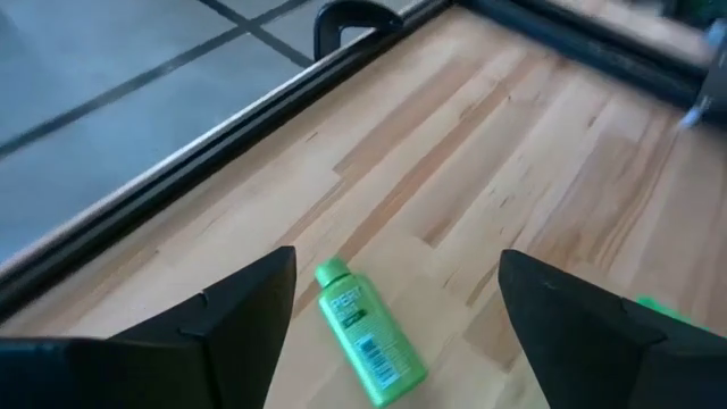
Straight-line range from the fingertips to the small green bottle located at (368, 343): 13.7 cm.
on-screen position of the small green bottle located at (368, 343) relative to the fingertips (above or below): Below.
